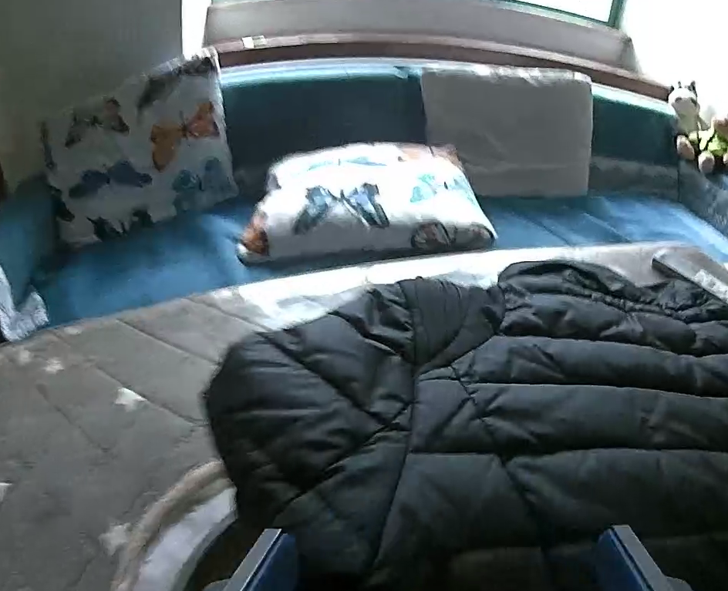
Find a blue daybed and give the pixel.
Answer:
[560, 220]

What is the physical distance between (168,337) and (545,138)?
1.304 metres

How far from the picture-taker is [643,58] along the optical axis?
1.810 metres

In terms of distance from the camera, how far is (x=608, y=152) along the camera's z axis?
153.3 centimetres

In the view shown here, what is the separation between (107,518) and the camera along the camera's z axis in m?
0.243

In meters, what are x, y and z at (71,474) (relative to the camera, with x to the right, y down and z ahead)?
(-0.209, 0.107, 0.269)

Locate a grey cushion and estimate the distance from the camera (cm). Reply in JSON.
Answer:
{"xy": [506, 128], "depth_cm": 132.2}

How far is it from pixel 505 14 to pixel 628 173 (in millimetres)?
882

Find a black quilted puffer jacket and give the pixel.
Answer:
[567, 424]

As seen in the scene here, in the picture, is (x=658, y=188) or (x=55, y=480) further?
(x=658, y=188)

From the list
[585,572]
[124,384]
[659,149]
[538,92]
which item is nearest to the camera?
[585,572]

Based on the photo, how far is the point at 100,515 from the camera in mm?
244

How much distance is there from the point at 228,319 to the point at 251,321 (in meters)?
0.022

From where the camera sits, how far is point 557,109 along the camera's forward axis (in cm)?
130.4

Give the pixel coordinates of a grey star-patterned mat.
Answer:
[5,455]

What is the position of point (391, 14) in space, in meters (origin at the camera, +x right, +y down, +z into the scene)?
(0.056, -1.157, 1.693)

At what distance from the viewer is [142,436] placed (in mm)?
298

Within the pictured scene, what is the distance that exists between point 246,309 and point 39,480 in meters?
0.226

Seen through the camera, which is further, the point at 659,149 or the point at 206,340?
the point at 659,149

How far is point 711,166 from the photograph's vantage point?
1355mm

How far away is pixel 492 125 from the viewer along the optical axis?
51.79 inches
